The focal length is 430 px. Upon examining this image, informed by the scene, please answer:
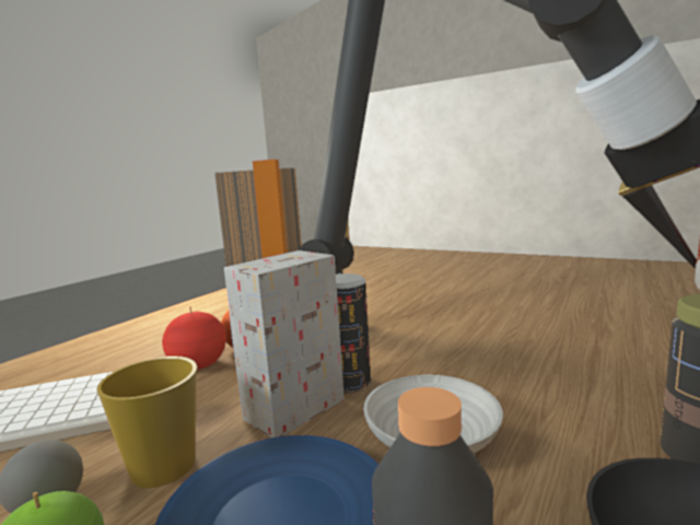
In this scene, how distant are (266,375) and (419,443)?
247mm

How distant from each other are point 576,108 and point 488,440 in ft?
3.238

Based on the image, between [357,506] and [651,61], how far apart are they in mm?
424

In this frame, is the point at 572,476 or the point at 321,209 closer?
the point at 572,476

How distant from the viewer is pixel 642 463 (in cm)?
31.2

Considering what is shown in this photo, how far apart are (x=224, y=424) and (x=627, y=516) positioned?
36.2cm

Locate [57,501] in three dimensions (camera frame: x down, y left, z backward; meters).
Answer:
(0.155, 0.190, -0.281)

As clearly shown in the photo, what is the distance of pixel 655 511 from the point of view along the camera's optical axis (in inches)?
11.89

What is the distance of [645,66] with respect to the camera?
13.97 inches

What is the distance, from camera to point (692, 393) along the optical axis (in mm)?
338

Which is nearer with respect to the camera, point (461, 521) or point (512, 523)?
point (461, 521)

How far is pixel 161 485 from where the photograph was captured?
1.225ft

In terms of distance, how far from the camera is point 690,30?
1.993 metres

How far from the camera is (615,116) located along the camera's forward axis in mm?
382

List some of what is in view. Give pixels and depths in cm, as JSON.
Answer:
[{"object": "box", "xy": [286, 339], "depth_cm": 42.5}, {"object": "cup", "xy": [153, 419], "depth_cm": 35.3}, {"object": "ball", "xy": [39, 473], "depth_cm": 33.0}, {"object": "can", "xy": [353, 331], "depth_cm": 49.3}]

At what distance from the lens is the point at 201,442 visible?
1.420ft

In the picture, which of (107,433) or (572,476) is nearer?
(572,476)

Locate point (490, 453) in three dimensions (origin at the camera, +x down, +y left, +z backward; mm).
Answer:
(172, -127, -391)
